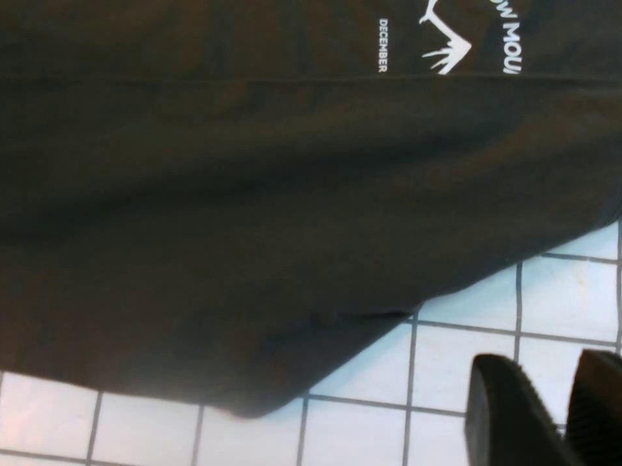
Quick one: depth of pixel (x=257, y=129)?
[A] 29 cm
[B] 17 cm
[A]
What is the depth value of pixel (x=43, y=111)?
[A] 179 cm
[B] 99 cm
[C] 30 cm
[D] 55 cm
[C]
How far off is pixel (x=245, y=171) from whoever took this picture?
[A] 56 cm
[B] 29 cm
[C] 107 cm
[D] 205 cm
[B]
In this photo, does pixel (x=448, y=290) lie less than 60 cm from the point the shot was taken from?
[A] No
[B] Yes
[B]
